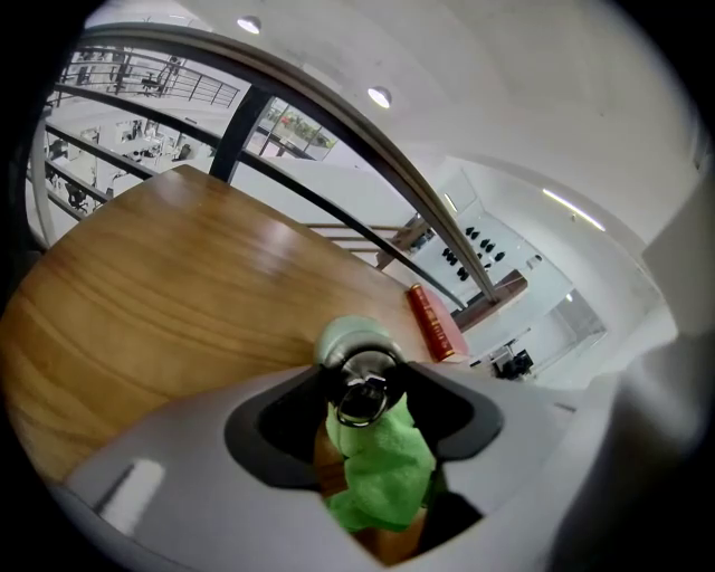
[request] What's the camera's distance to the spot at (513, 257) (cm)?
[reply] 250.2cm.
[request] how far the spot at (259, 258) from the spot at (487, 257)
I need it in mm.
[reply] I'd say 3859mm.
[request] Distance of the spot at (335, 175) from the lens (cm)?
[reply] Somewhere near 166.6cm.
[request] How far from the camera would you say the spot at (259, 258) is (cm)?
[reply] I'd estimate 23.3cm.
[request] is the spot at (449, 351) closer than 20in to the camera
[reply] Yes.
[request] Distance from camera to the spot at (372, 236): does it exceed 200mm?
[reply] Yes.
